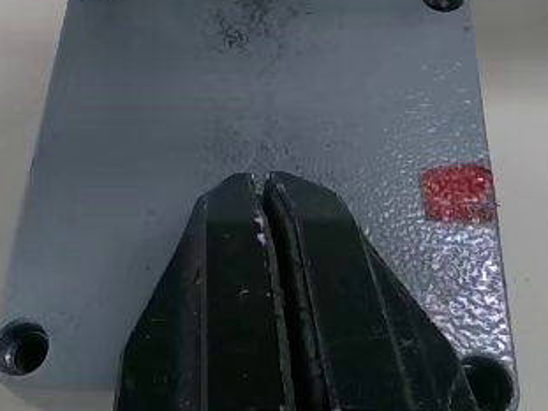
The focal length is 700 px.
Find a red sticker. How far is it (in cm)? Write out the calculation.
Pixel: (459, 194)
Endpoints: (422, 194), (494, 194)
Size in pixels = 494 - 422 = 72 px
Physical size ≈ 1.1 cm
Depth = focal length × physical size / size in pixels = 700 × 1.1 / 72 = 10.7 cm
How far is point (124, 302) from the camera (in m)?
0.096
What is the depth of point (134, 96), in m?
0.112
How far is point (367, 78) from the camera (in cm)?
11.3
